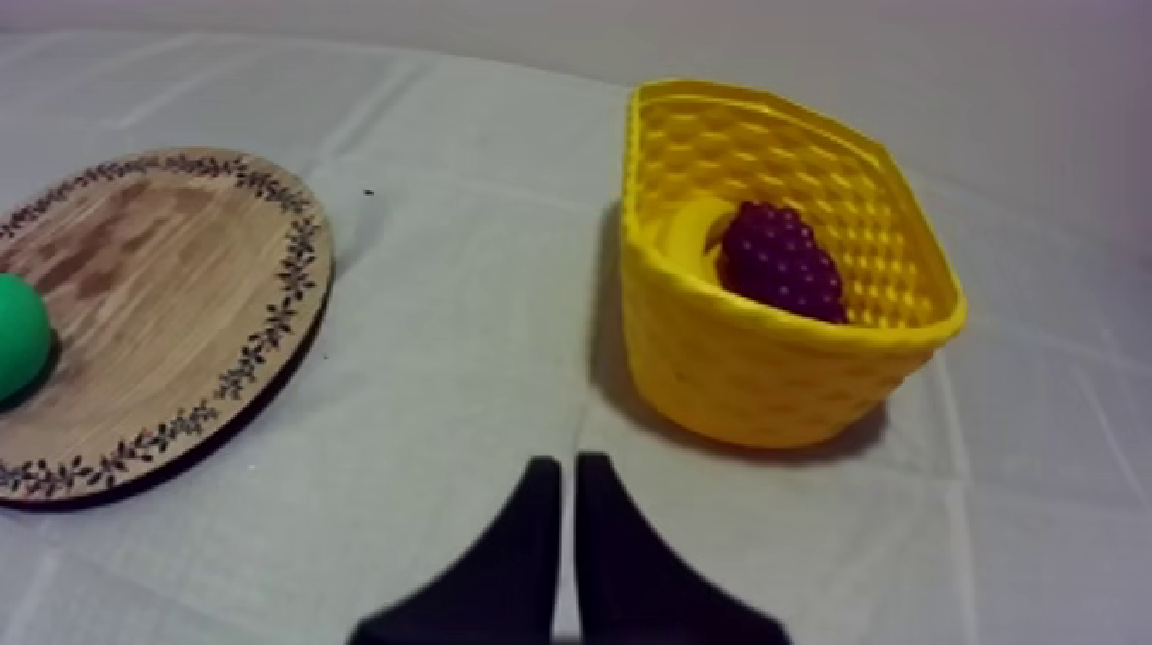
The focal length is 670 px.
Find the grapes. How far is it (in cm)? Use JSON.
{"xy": [780, 258], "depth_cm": 39.5}
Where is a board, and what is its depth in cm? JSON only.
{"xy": [191, 258], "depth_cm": 36.2}
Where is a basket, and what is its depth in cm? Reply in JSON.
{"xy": [772, 369], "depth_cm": 27.7}
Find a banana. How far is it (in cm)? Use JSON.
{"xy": [684, 232], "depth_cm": 42.1}
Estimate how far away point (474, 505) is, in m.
0.292
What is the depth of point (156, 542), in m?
0.241
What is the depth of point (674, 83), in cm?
40.0
